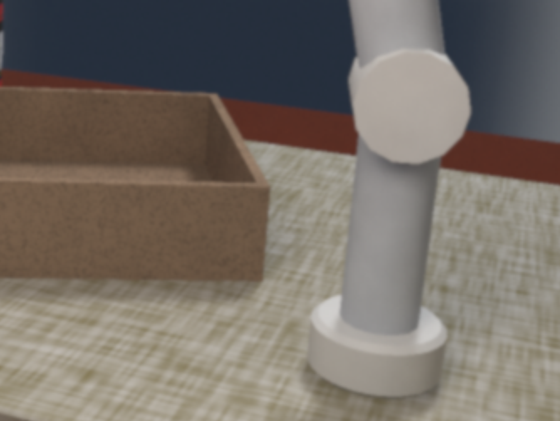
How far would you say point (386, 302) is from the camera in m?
0.628

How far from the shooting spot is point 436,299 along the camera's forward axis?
0.784 m

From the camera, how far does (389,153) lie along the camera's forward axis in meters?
0.587

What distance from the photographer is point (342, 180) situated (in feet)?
3.441

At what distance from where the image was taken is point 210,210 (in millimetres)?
758

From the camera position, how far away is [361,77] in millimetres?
579

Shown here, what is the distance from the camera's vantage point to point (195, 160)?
1048 mm

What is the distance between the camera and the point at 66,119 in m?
1.008
